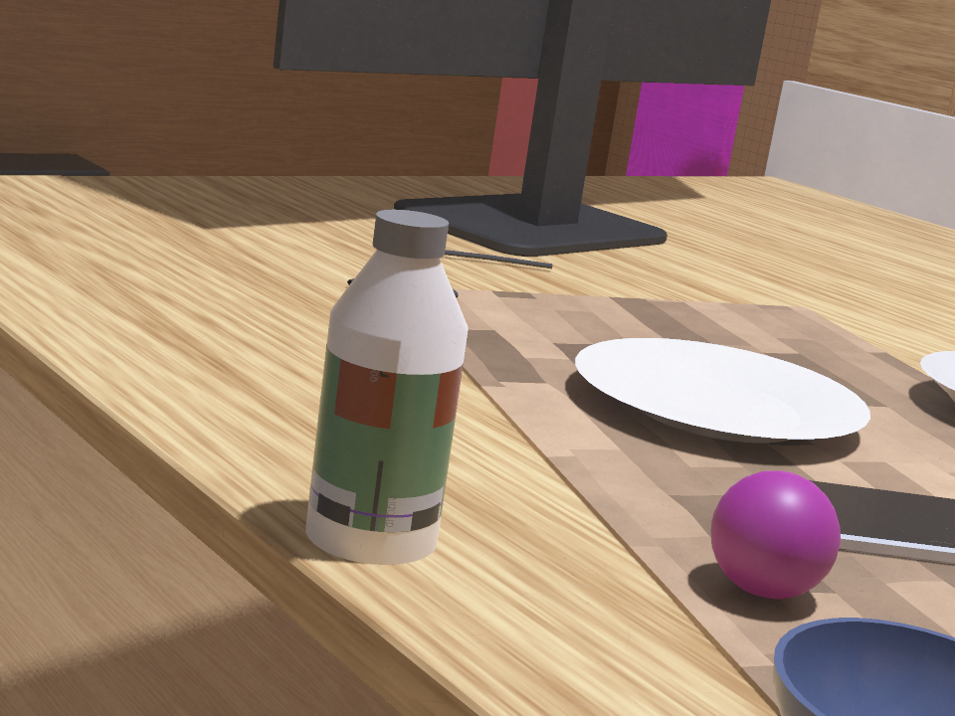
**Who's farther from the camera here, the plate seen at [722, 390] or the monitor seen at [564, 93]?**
monitor

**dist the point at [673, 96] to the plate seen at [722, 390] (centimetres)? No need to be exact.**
290

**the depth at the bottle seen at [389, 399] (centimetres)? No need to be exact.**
57

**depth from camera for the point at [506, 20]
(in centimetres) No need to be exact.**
120

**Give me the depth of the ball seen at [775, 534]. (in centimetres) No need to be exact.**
58

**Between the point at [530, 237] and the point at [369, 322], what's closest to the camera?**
point at [369, 322]

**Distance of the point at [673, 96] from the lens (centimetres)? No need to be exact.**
368

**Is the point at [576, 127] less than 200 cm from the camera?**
yes

